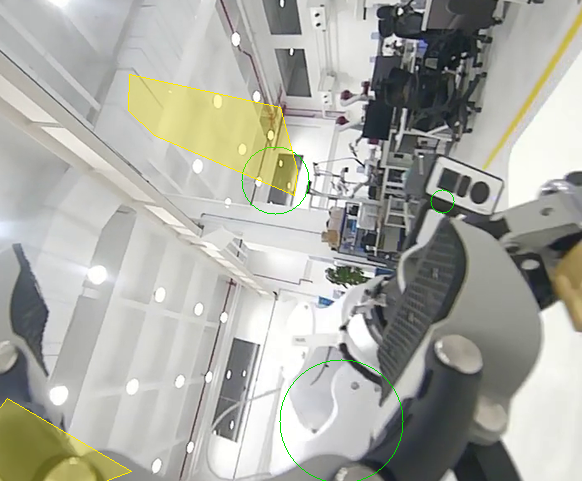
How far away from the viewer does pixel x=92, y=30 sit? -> 4.13 metres
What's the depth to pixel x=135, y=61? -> 4.17 metres
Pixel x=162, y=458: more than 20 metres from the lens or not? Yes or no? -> no
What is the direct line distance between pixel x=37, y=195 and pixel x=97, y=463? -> 4.64 metres
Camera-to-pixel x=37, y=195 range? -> 3.84 metres
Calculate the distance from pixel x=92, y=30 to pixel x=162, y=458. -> 6.67 metres
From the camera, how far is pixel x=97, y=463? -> 0.07 metres
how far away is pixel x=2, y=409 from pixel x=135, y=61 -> 4.88 metres
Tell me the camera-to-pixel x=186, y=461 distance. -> 7.04 metres
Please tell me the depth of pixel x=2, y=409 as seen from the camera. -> 0.07 metres
